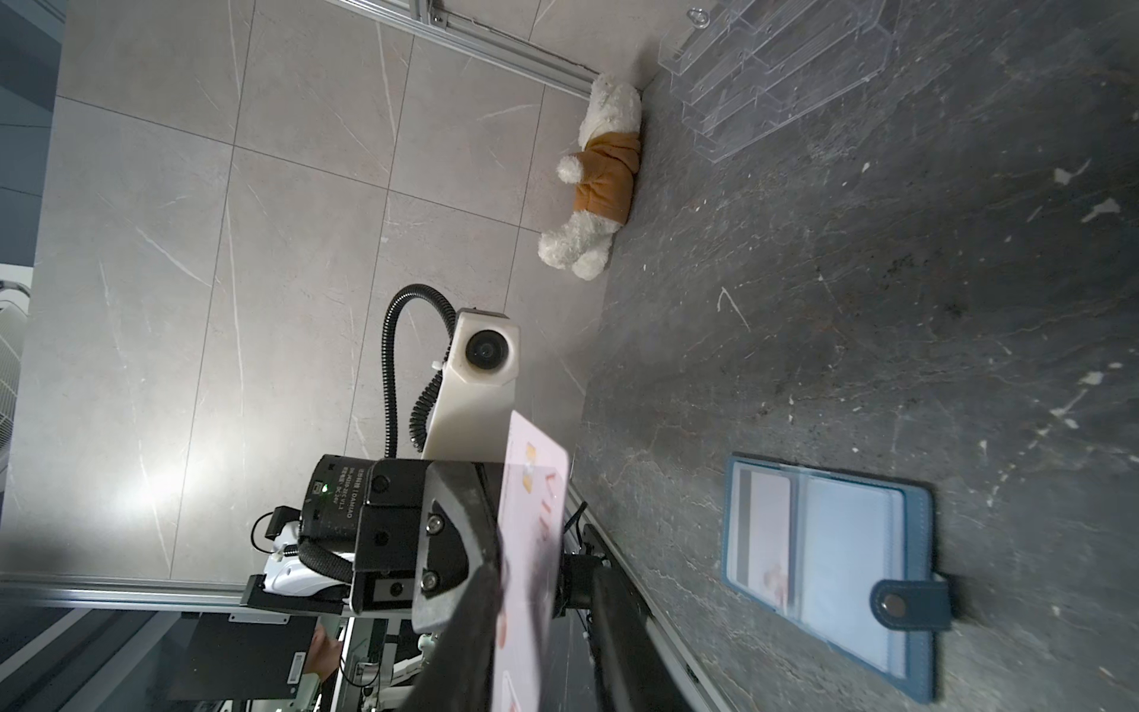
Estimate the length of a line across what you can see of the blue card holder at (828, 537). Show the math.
Real size ≈ 16.3 cm
Opposite edges: (722, 559), (947, 599)
Size in the image = √((947 - 722)² + (599 - 559)²) = 229 px
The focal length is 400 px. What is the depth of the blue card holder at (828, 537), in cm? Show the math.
Depth = focal length × real size / size in the image = 400 × 16.3 / 229 = 28.5 cm
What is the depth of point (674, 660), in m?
0.40
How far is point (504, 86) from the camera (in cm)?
76.6
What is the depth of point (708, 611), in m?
0.37
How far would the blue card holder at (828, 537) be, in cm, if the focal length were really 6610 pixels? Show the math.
Depth = focal length × real size / size in the image = 6610 × 16.3 / 229 = 470.5 cm
